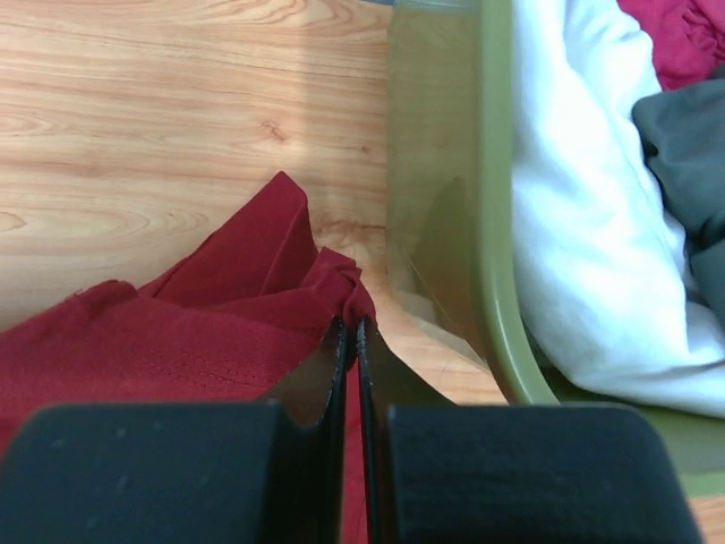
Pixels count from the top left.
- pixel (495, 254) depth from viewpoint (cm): 11
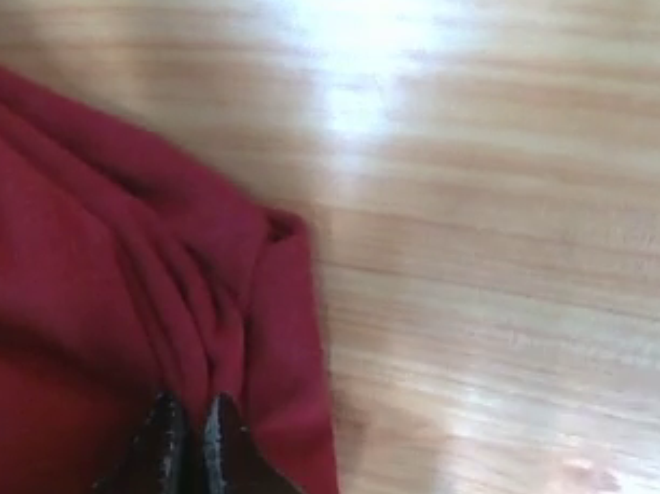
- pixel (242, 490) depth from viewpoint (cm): 10
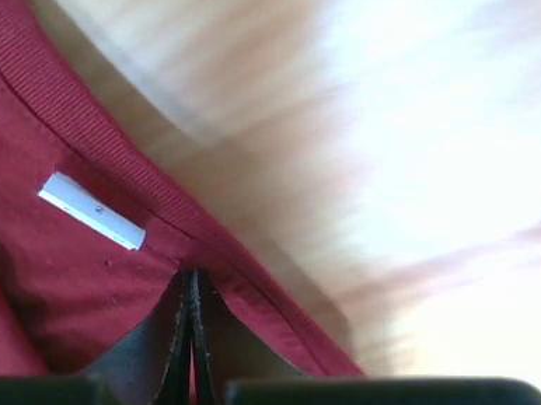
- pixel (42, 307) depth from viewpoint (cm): 14
